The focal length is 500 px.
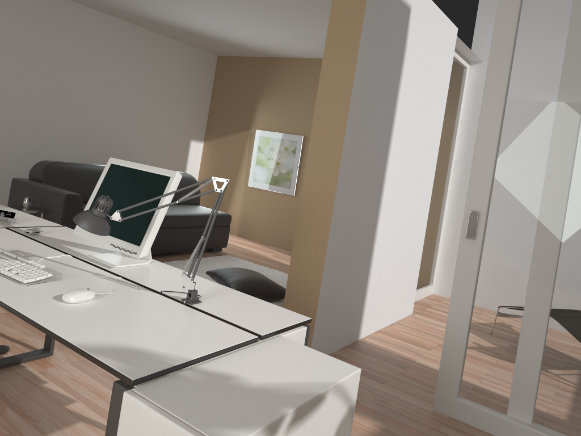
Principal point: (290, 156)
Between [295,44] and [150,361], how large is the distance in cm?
522

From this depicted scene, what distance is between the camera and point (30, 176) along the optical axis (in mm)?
4822

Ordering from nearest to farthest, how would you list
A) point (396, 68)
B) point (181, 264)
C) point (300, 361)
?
point (300, 361), point (396, 68), point (181, 264)

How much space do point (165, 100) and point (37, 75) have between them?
72.3 inches

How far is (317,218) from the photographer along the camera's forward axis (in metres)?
3.18

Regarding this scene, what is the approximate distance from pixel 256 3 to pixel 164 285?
3.35m

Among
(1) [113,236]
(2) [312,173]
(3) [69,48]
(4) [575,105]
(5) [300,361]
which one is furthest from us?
(3) [69,48]

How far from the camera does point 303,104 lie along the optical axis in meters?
6.79

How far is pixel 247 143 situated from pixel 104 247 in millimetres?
4936

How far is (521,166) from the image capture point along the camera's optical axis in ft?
8.72

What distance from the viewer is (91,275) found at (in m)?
1.92

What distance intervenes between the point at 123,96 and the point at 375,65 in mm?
4144

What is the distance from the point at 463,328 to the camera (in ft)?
8.95

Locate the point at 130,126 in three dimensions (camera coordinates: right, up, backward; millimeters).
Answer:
(-2118, 395, -6598)

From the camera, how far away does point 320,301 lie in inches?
124

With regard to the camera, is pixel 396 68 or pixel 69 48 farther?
pixel 69 48

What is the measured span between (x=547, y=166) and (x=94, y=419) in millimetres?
2479

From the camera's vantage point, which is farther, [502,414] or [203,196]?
[203,196]

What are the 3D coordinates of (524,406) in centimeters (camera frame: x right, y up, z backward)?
(119, -128, -255)

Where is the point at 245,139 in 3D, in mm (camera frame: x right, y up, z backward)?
(-651, 238, -7295)

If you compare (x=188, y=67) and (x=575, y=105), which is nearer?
(x=575, y=105)

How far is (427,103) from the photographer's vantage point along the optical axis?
13.9 ft

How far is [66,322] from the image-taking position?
1.43m
